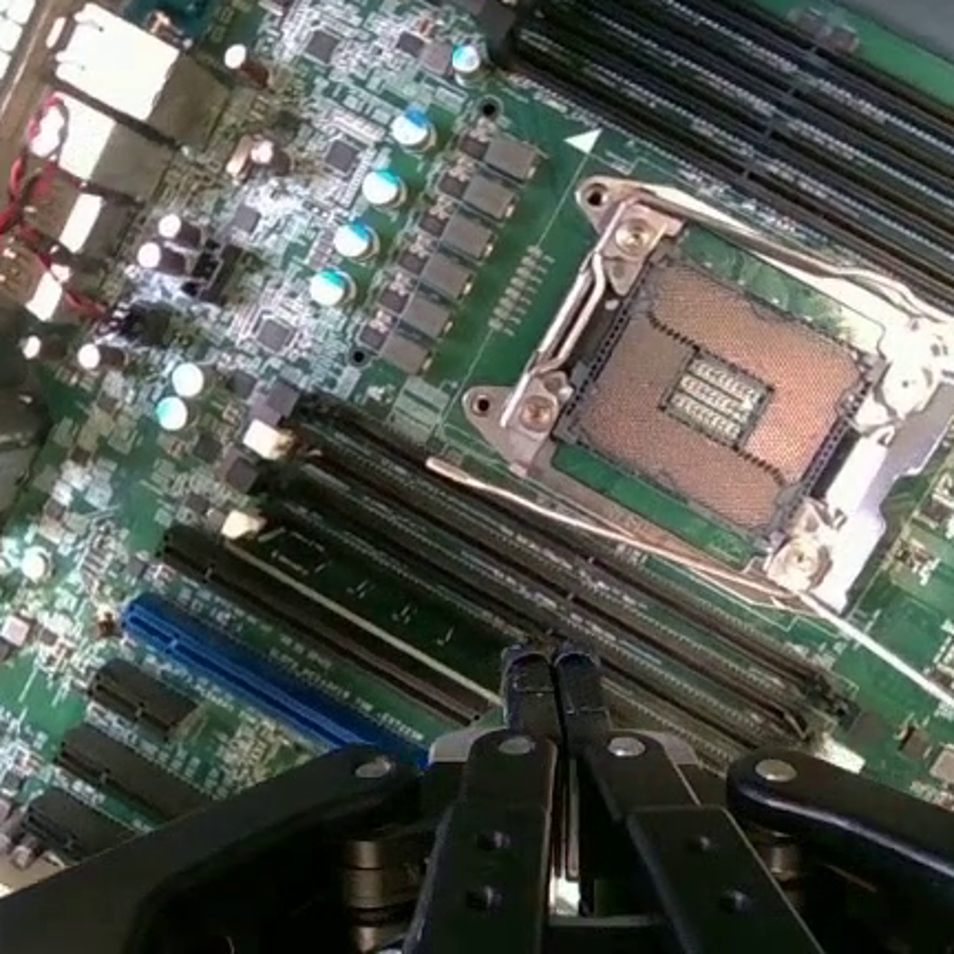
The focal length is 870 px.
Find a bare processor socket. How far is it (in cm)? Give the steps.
Location: (709, 391)
Opposite edges: (608, 338), (829, 458)
Size in the image = √((829 - 608)² + (458 - 338)²) = 251 px
Actual size ≈ 5.8 cm
Distance from the camera = focal length · actual size / size in the image = 870 · 5.8 / 251 = 20.1 cm
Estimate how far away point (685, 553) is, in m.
0.206
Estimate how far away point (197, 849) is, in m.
0.085
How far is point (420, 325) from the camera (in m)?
0.203
